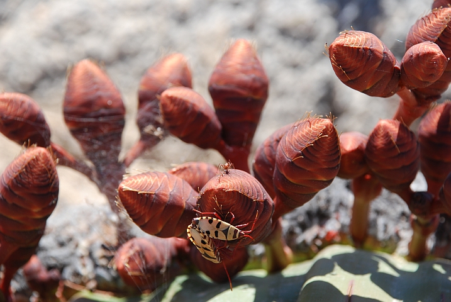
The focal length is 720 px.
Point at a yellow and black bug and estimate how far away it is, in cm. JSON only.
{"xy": [221, 227], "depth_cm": 18.5}
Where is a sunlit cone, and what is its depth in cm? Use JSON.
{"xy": [151, 102], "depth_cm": 25.3}
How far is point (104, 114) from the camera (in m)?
0.245
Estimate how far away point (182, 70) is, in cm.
25.7
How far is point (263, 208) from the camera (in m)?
0.191
